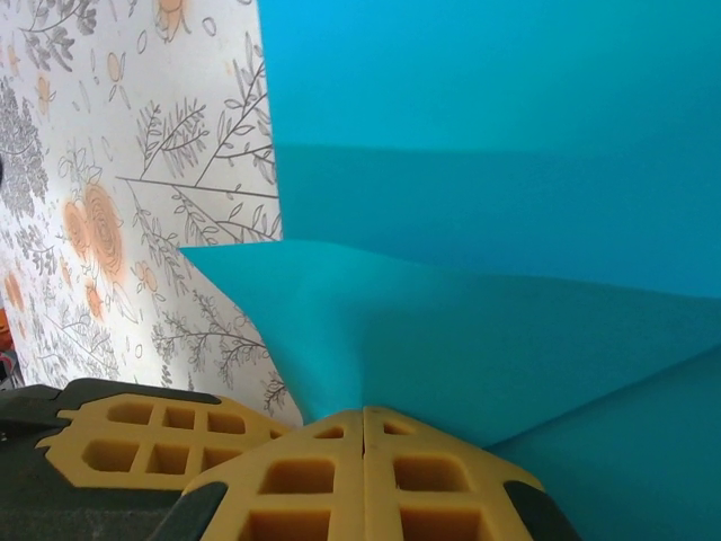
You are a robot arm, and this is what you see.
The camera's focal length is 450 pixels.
**Question:** Check whether the distance from the camera to the surface at (410, 349) exceeds 7 inches.
**Answer:** Nope.

**Question:** What's the depth of the surface at (612, 473) in this frame?
**Answer:** 2.6 inches.

**Question:** How far is the surface at (488, 249) from me, looking through this camera?
**Answer:** 2.8 inches.

**Question:** So how far is the surface at (612, 473) from the surface at (390, 32)?
**Answer:** 3.1 inches.

**Question:** Estimate the distance from the camera to the surface at (390, 32).
**Answer:** 3.0 inches.

**Question:** What's the length of the vector from the surface at (513, 99) to the surface at (410, 349)?
**Answer:** 1.8 inches.

